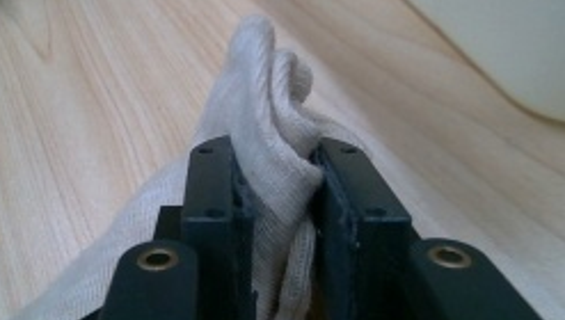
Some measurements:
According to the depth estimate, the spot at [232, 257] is 0.073 m from the camera.
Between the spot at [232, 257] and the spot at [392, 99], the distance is 0.103 m.
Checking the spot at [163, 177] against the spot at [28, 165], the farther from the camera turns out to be the spot at [28, 165].
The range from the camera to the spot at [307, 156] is 0.097 m.
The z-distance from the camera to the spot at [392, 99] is 0.161 m.
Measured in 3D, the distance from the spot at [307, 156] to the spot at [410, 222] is 0.028 m.
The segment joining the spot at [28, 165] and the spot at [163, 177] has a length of 0.069 m.
